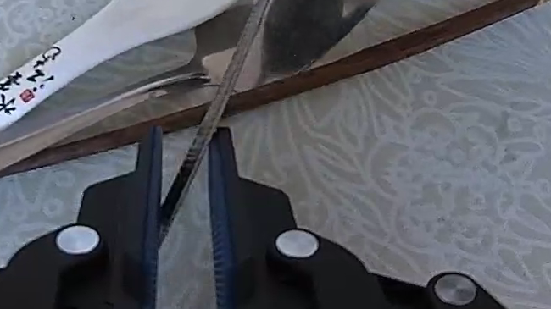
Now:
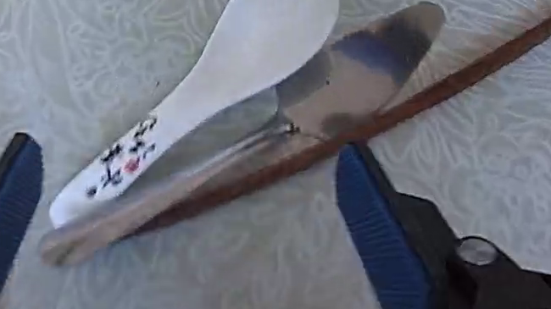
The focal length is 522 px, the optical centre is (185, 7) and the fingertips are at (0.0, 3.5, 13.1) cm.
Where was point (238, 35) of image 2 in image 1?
out of view
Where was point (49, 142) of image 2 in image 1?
out of view
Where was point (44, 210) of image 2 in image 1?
out of view
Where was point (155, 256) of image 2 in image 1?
[40, 195]
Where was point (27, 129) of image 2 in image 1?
out of view
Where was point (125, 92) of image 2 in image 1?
[39, 25]
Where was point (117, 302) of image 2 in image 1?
out of view
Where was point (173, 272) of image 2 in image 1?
[57, 215]
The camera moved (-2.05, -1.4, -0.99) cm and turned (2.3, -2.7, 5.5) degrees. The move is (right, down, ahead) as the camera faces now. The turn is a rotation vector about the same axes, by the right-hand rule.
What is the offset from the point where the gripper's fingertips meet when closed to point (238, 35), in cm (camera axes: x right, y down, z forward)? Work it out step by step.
Match in image 1: out of view, so can't triangulate
Depth by eye: about 19.7 cm
Right of the camera = (x - centre x) * depth / focal length = (238 - 185) * 19.7 / 522 = 2.0 cm
Down from the camera = (y - centre y) * depth / focal length = (35 - 7) * 19.7 / 522 = 1.1 cm
Offset = (right, down, depth) - fingertips = (2.0, 1.1, 19.7) - (0.0, 3.5, 13.1) = (2.0, -2.4, 6.6) cm
Between the fingers? no
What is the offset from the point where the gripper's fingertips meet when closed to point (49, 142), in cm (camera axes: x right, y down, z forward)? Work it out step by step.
Match in image 1: out of view, so can't triangulate
Depth by eye: about 18.3 cm
Right of the camera: about -5.0 cm
Down from the camera: about 5.0 cm
Offset = (right, down, depth) - fingertips = (-5.0, 5.0, 18.3) - (0.0, 3.5, 13.1) = (-5.0, 1.5, 5.2) cm
Between the fingers? no
